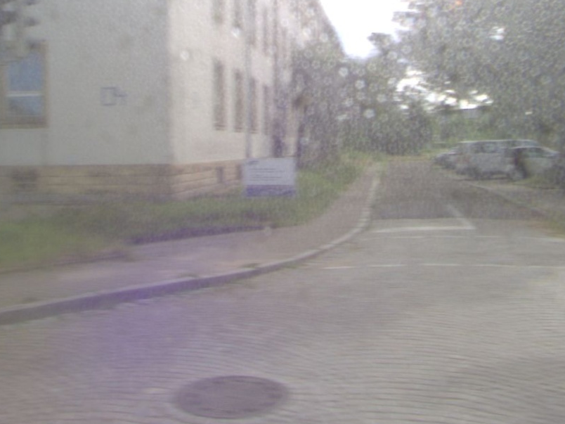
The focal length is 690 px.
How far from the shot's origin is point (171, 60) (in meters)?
17.5

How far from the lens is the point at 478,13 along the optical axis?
83.6 feet

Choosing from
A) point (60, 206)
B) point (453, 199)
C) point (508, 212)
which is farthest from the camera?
point (453, 199)

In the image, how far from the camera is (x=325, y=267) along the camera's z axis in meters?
9.72

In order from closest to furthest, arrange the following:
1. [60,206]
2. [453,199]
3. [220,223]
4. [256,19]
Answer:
1. [220,223]
2. [60,206]
3. [453,199]
4. [256,19]

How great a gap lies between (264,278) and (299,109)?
3520 centimetres

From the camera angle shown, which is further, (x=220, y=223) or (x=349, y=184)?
(x=349, y=184)

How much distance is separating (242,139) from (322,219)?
1124 centimetres

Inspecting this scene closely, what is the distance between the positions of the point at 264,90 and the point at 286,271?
72.5ft

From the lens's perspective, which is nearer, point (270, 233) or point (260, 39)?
point (270, 233)

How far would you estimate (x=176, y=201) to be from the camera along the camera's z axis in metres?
16.4

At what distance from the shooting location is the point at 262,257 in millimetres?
10463

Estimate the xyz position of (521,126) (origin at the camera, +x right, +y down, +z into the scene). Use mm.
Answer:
(8789, -3057, 25787)

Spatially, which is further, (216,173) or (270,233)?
(216,173)

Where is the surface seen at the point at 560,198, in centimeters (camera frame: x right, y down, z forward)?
(803, -39, 2051)

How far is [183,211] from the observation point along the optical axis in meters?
15.0

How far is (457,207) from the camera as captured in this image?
18.2m

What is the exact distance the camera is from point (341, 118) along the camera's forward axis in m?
35.6

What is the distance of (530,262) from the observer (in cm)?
958

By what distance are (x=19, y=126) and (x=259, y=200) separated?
7.21 meters

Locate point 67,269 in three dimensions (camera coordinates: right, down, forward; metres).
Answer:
(-2.73, 0.70, 8.68)

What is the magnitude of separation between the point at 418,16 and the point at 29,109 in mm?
13931

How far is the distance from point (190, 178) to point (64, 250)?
10.0 meters
